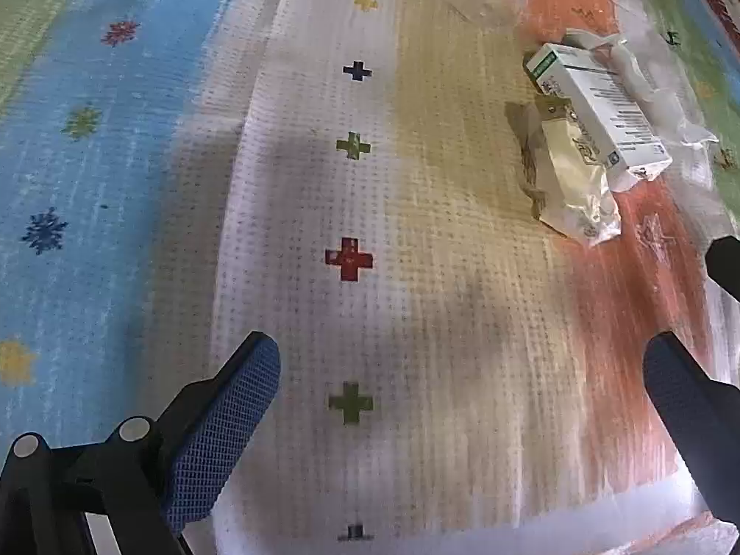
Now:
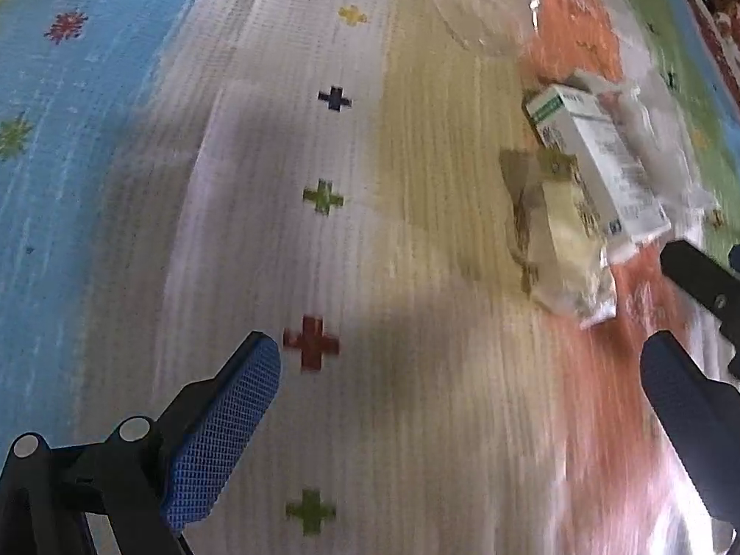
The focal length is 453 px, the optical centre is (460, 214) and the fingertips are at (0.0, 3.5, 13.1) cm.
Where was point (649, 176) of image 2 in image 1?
[647, 118]
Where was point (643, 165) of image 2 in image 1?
[640, 108]
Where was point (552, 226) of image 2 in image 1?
[553, 159]
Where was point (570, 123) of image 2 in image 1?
[564, 73]
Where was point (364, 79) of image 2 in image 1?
[380, 53]
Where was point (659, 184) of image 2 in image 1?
[658, 124]
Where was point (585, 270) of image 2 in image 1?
[586, 193]
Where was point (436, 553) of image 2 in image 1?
[465, 450]
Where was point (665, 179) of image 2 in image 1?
[662, 119]
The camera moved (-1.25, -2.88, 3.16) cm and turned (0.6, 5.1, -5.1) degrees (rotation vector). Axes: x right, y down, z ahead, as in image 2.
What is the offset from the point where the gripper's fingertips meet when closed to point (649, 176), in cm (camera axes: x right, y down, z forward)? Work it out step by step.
Match in image 1: (647, 118)
Lens distortion: too large to triangulate
Estimated depth ≈ 27.4 cm
Right of the camera ≈ 12.2 cm
Down from the camera ≈ -2.5 cm
Offset = (right, down, depth) - fingertips = (12.2, -2.5, 27.4) - (0.0, 3.5, 13.1) = (12.2, -6.0, 14.3) cm
Between the fingers? no
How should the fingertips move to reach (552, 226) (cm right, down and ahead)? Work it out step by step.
Match in image 1: (553, 159)
Lens distortion: small
With the camera's turn undone = (553, 159) rotated by (-0.6, -5.1, 5.1) degrees = (516, 171)
Shift in y = 171 - 226 = -55 px
Pixels from centre = 171 - 214 = -43 px
Depth = (focal length * move down - pixels from centre * move ahead) / shift = (453 * (-2.88) - (-43) * 3.16) / (-55) = (-1304.64 - (-135.88)) / (-55) = -1168.76 / (-55) = 21.3 cm
Right of the camera = (x - centre x) * depth / focal length = (552 - 460) * 21.3 / 453 = 4.3 cm
Down from the camera = (y - centre y) * depth / focal length = (226 - 214) * 21.3 / 453 = 0.6 cm
Offset = (right, down, depth) - fingertips = (4.3, 0.6, 21.3) - (0.0, 3.5, 13.1) = (4.3, -2.9, 8.2) cm
Between the fingers? no
